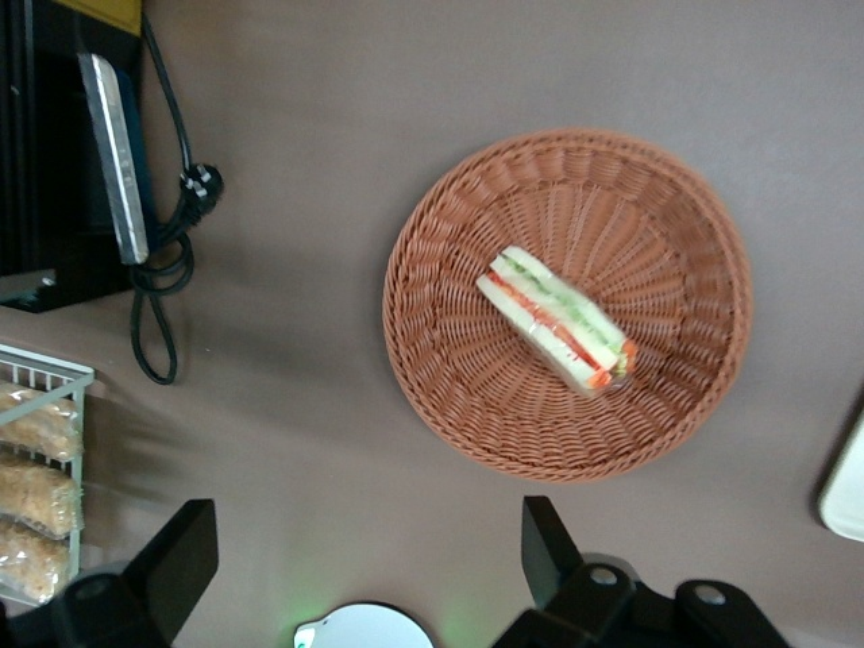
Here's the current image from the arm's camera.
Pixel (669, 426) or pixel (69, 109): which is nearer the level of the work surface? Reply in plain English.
Of pixel (669, 426) and pixel (69, 109), pixel (669, 426) is lower.
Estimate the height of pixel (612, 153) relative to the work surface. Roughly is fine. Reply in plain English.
Relative to the work surface, the height of pixel (612, 153) is 2 inches.
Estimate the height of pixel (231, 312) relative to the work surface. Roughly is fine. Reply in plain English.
Measured up from the work surface, pixel (231, 312) is at 0 inches.
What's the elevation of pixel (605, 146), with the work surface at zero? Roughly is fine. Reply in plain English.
Measured up from the work surface, pixel (605, 146) is at 2 inches.
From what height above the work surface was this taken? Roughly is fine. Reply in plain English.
The lens's height over the work surface is 19 inches.
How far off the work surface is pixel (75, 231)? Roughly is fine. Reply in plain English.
Pixel (75, 231) is 3 inches above the work surface.
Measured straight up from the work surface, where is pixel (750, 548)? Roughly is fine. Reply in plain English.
Measured up from the work surface, pixel (750, 548) is at 0 inches.
